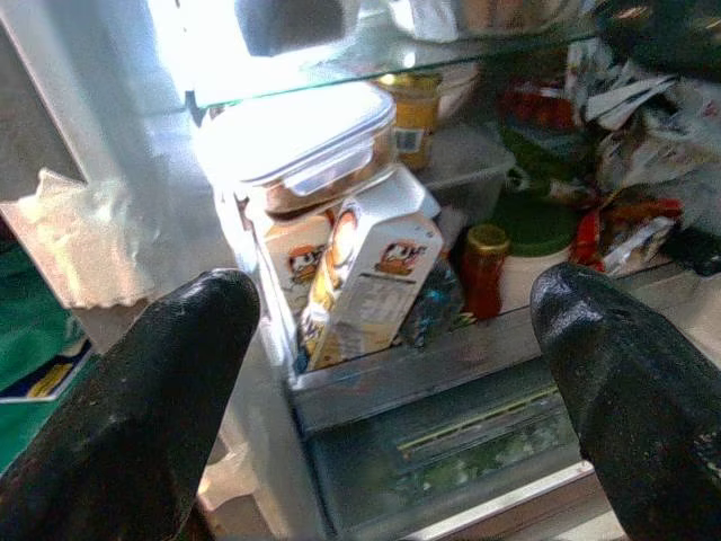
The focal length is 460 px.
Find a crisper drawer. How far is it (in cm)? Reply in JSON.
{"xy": [403, 468], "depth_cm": 45.1}
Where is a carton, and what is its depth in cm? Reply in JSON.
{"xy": [384, 245], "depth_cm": 35.4}
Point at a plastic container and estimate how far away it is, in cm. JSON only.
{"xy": [296, 151], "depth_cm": 32.4}
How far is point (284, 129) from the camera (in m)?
0.320
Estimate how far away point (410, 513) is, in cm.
42.1
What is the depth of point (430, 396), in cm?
49.7
